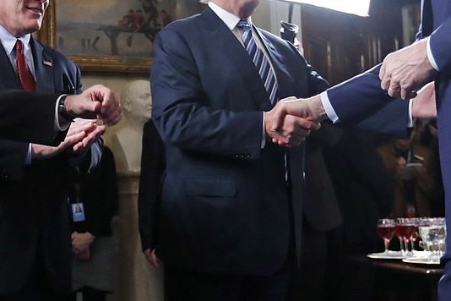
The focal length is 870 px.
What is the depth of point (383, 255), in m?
3.289
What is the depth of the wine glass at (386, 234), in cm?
339.8
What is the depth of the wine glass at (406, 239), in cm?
341.6
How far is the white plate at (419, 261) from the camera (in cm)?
304.3
